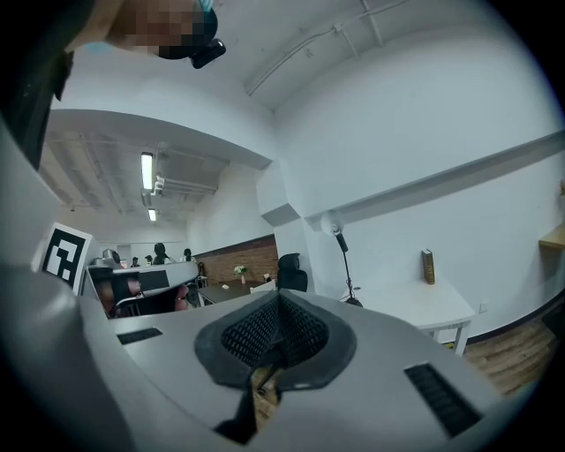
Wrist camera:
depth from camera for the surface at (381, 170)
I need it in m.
Around 0.813 m.
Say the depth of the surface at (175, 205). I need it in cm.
The depth is 396.9 cm.
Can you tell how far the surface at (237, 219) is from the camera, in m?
Estimated at 2.241 m.
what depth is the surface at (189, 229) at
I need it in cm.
Depth: 527.2 cm.
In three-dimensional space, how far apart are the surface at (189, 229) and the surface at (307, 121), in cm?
About 615.3 cm.
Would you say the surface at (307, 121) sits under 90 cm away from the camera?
no
